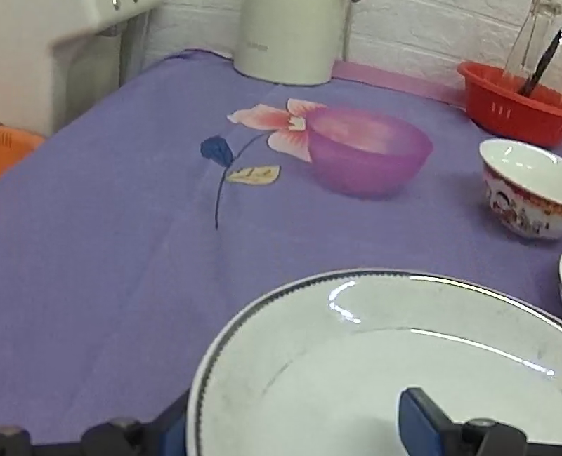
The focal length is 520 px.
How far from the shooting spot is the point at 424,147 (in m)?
0.401

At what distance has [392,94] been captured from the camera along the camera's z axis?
2.198 ft

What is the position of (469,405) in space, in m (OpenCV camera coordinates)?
(0.067, 0.063, 0.170)

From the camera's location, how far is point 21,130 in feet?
1.964

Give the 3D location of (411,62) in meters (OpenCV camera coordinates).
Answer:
(0.186, -0.246, 0.728)

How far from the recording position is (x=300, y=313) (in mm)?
177

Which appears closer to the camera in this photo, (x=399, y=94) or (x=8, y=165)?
(x=8, y=165)

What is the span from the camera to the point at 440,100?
0.683 meters

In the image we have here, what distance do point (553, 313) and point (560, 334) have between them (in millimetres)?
130

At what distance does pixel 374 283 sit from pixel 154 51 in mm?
686

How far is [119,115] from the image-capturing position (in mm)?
473

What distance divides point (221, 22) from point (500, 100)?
0.414 meters

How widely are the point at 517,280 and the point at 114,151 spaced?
31.8 cm

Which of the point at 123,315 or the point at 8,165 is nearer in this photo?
the point at 123,315

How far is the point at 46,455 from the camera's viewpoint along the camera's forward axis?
8.7 centimetres

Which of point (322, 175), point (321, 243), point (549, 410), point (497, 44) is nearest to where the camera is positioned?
point (549, 410)

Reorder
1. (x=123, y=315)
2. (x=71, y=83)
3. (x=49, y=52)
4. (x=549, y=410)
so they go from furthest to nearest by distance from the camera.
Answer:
(x=71, y=83) → (x=49, y=52) → (x=123, y=315) → (x=549, y=410)

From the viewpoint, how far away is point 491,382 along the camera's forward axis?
0.180 m

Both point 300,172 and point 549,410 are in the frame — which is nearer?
point 549,410

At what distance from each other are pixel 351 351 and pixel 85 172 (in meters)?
0.268

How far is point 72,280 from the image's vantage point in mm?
269

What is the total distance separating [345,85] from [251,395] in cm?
58.1

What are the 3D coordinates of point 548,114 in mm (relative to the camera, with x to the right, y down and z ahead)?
(305, -138, 543)
